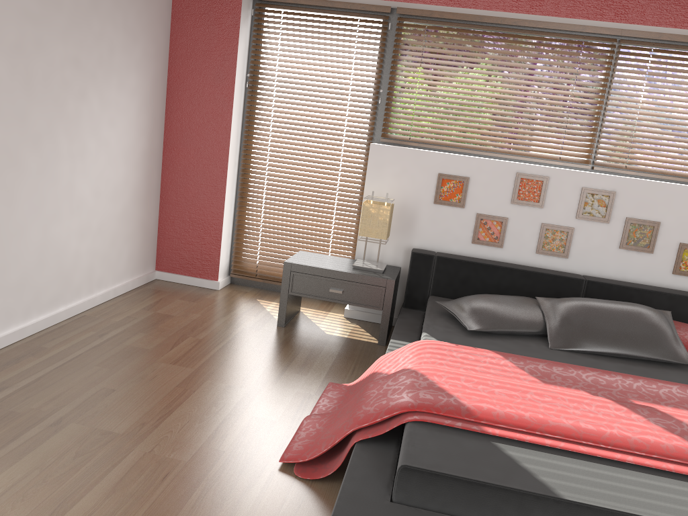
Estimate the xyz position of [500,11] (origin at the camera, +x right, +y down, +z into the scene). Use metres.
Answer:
(0.97, -1.54, 3.71)

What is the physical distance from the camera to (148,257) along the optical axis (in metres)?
4.34

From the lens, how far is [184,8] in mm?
4064

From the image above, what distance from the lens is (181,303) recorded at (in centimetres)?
398

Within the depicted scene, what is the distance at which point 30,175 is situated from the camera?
2.98m

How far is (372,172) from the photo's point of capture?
12.9 feet

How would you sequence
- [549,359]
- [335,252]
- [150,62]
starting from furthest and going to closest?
[335,252], [150,62], [549,359]

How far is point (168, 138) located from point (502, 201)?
2.36 metres

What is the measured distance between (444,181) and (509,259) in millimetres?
662

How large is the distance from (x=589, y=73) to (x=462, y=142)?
90cm

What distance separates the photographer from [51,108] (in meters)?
3.05

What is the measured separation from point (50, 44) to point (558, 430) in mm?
2903

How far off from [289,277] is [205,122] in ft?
4.38

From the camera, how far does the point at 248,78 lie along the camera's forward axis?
14.1ft

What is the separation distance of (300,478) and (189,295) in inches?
89.0

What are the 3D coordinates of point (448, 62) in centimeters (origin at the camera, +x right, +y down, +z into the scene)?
(70, -131, 399)

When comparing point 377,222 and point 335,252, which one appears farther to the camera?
point 335,252

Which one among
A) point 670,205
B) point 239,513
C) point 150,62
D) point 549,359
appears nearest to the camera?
point 239,513

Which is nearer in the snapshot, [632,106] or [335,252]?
[632,106]

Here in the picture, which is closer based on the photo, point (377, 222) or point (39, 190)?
point (39, 190)

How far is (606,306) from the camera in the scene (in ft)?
10.4

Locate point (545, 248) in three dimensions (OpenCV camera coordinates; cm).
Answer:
(129, -6, 383)

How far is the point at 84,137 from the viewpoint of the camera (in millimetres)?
3363
